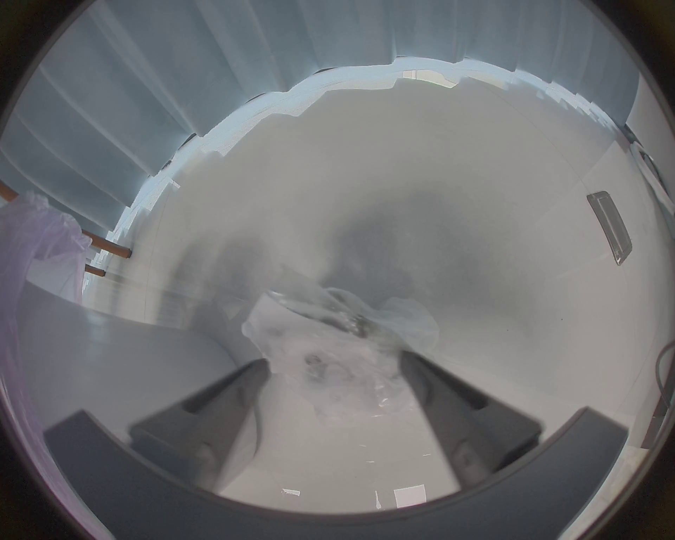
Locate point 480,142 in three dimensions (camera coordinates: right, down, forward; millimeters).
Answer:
(193, -173, 172)

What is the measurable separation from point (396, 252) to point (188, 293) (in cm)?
27.6

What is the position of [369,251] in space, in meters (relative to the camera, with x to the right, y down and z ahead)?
(0.030, -0.018, 0.166)

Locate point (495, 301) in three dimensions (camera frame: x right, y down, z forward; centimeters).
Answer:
(13.7, 2.6, 12.4)

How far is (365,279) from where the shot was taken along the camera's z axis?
0.522 ft

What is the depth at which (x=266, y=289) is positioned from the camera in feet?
0.594

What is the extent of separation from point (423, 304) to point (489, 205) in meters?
0.130

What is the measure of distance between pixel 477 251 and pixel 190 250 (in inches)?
14.69

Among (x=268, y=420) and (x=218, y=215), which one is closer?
(x=268, y=420)

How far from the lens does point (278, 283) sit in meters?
0.179

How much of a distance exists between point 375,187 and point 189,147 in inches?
22.43

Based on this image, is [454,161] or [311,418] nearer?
[311,418]

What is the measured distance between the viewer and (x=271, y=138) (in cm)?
27.3

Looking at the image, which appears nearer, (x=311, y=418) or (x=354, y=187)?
(x=311, y=418)

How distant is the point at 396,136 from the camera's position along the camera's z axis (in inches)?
8.03

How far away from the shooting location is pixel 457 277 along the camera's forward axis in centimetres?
13.9

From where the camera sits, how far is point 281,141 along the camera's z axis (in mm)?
260

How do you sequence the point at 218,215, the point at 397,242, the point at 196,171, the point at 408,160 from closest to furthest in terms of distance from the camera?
the point at 397,242 → the point at 408,160 → the point at 218,215 → the point at 196,171

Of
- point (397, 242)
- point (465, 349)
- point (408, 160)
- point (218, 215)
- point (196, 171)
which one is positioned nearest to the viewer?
point (465, 349)

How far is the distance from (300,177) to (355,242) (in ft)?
0.405

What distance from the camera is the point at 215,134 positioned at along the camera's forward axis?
0.330 metres

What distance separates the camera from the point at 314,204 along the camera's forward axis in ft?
0.651

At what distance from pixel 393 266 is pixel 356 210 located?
72 mm
